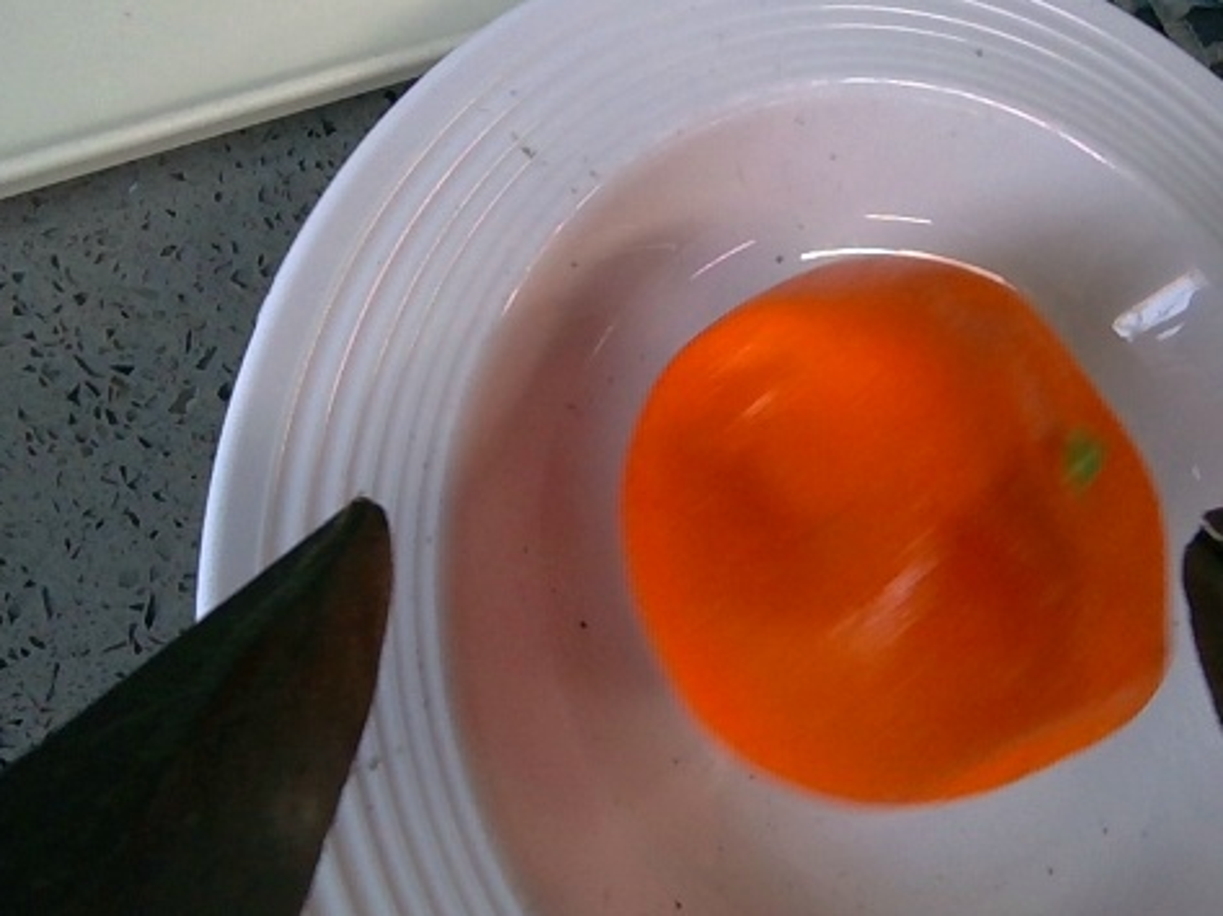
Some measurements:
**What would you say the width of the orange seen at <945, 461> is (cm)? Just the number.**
6.8

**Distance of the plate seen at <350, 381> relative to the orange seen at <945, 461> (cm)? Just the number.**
7.7

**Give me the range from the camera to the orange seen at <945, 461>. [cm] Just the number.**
12.4

